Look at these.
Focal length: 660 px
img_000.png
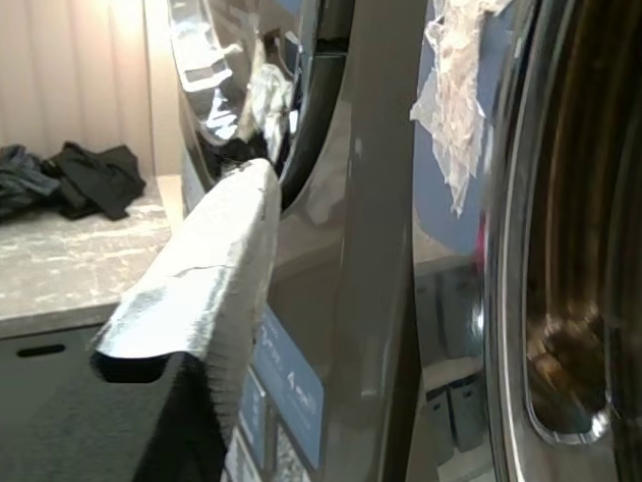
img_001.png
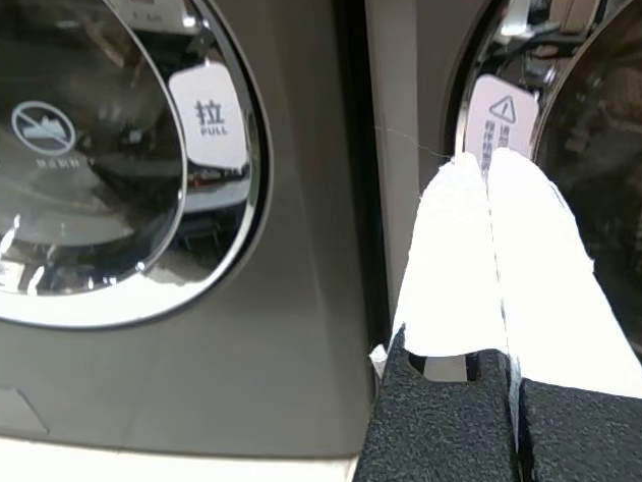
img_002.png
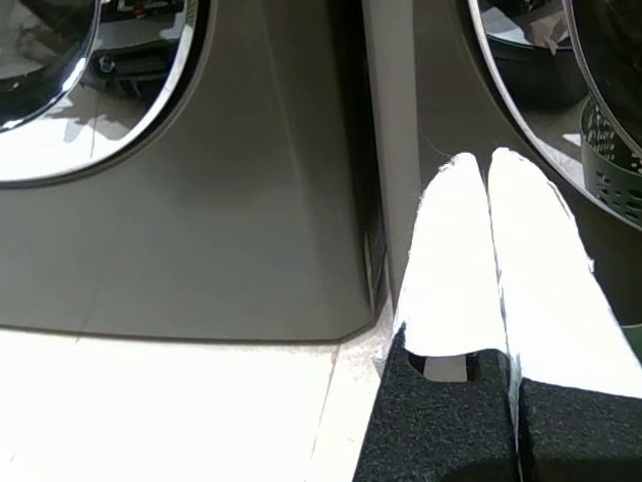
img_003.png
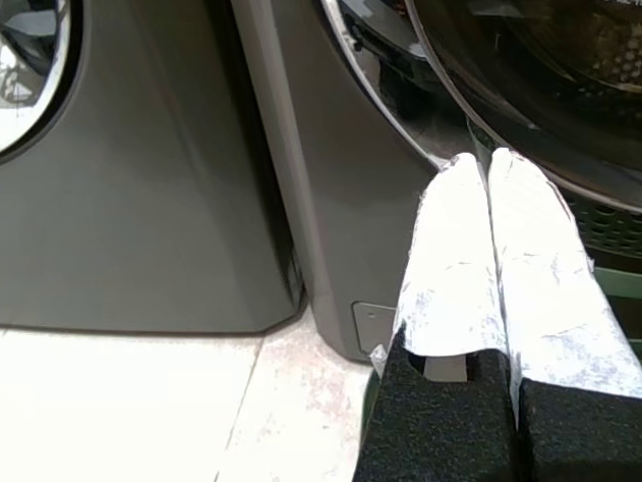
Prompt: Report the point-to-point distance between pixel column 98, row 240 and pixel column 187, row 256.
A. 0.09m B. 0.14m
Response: A.

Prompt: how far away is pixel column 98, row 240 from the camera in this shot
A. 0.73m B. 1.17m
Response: A.

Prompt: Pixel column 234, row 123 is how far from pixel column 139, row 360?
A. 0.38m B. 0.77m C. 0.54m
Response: A.

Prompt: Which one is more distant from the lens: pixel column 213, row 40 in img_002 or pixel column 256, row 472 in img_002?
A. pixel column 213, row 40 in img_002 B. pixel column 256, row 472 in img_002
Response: B.

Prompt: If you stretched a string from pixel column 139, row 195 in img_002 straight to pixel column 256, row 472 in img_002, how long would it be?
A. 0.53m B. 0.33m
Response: B.

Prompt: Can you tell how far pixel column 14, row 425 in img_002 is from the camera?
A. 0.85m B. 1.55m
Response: A.

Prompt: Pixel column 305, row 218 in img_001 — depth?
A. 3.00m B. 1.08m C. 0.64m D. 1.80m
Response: C.

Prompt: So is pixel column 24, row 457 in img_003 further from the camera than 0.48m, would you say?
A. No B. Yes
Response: B.

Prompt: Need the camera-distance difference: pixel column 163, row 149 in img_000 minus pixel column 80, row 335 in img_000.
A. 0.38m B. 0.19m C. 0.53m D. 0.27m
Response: D.

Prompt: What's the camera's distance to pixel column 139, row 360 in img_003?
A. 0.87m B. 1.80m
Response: A.

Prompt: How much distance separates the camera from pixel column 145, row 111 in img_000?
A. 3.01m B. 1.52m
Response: B.

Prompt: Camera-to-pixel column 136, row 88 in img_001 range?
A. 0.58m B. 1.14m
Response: A.

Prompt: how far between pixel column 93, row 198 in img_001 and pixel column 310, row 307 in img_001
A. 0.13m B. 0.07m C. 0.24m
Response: C.

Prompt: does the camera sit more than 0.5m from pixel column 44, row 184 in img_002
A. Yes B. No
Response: A.

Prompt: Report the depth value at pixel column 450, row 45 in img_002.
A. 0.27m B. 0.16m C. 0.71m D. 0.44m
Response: D.

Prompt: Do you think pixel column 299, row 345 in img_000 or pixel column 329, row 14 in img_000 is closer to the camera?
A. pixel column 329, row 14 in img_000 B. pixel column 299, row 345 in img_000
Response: A.

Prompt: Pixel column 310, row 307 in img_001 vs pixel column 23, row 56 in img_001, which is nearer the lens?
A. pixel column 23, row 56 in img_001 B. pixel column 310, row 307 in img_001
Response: A.

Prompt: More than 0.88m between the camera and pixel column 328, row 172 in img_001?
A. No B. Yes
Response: A.

